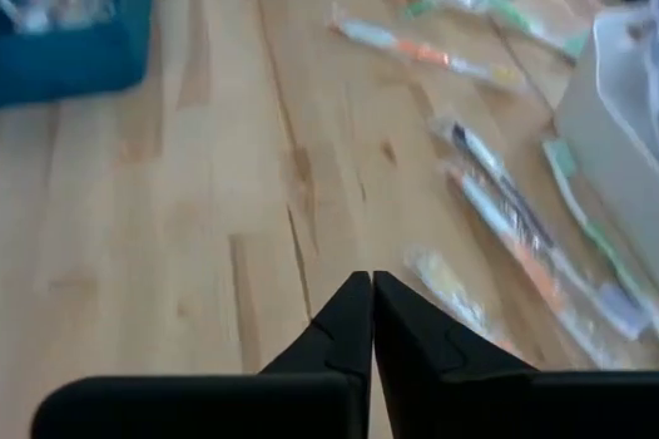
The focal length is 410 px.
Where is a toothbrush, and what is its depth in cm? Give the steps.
Position in the image: (365, 33)
Opposite edges: (333, 23), (526, 85)
Apparent size = √((526 - 333)² + (85 - 23)²) = 203 px
Physical size ≈ 18.5 cm
Depth = focal length · physical size / apparent size = 410 · 18.5 / 203 = 37.4 cm
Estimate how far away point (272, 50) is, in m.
0.373
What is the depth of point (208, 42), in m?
0.382
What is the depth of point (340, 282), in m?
0.263
